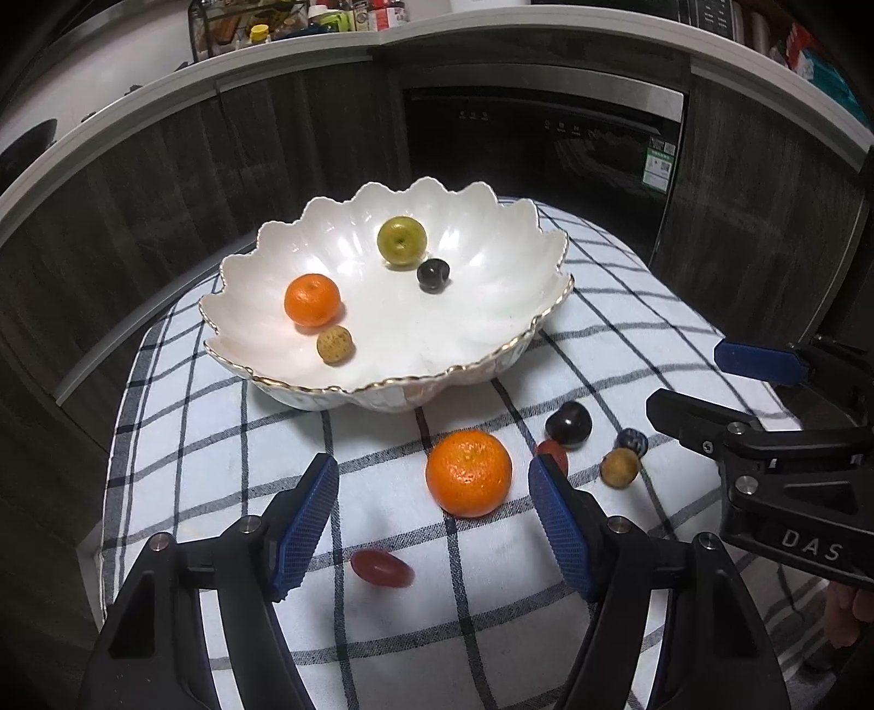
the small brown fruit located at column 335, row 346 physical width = 2.6 cm
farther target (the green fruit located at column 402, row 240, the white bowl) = the green fruit
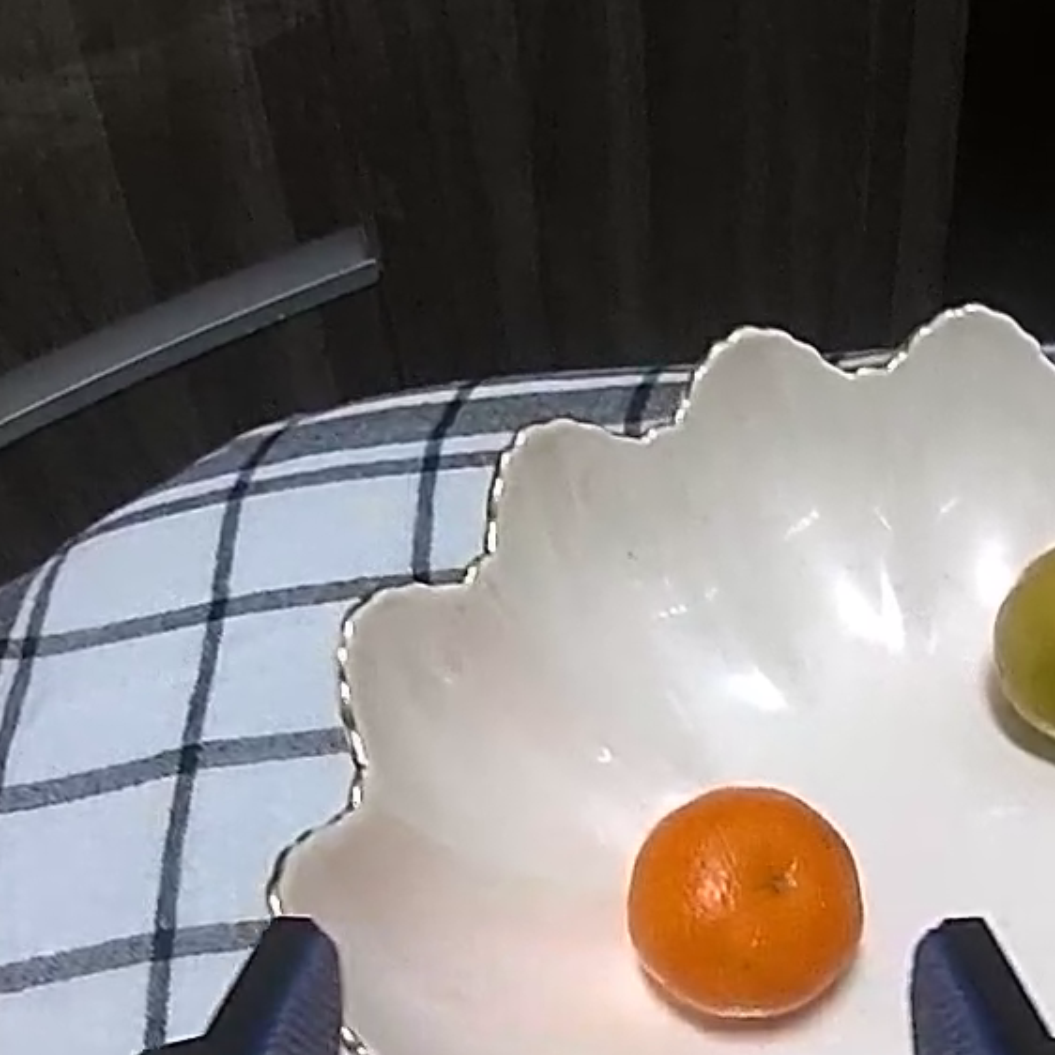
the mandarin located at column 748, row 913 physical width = 4.5 cm
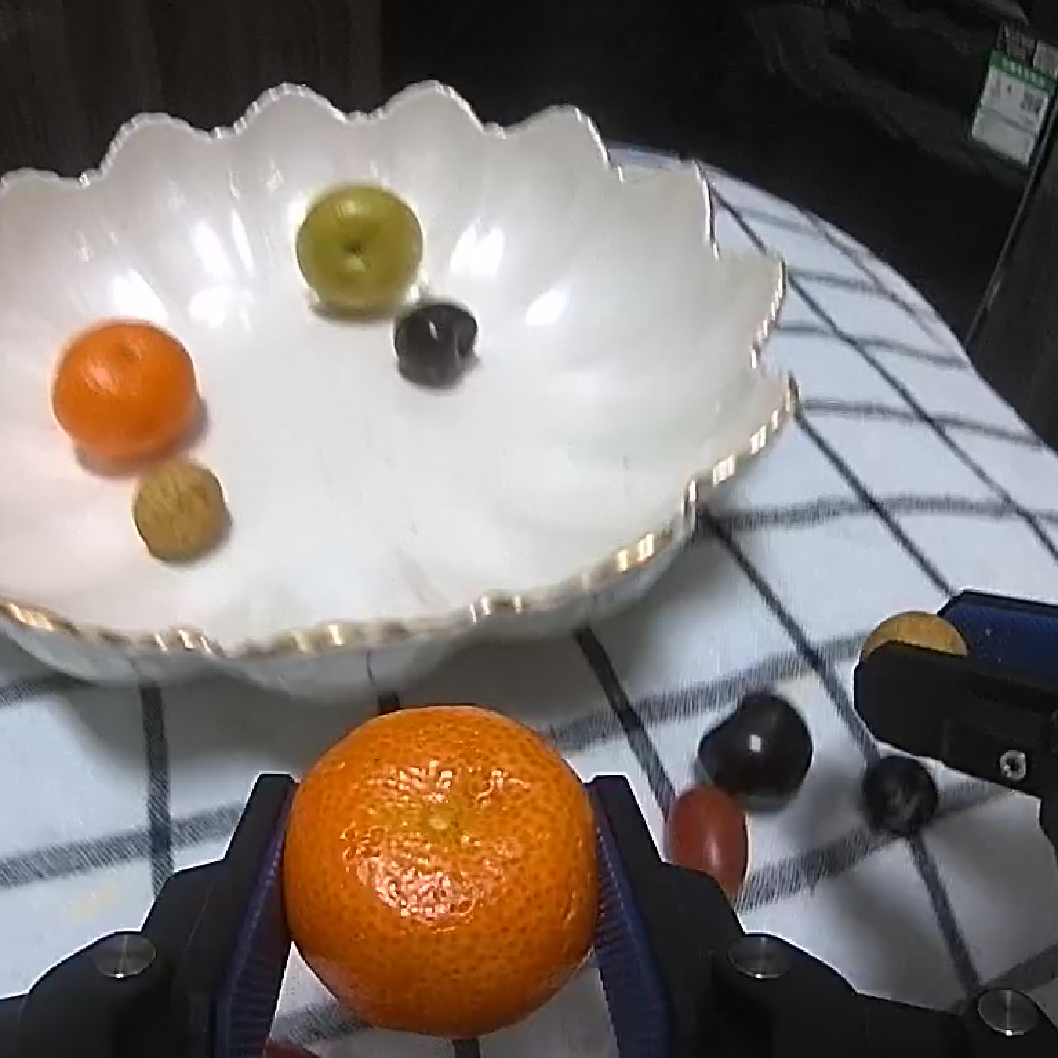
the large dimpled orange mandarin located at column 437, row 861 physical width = 3.8 cm
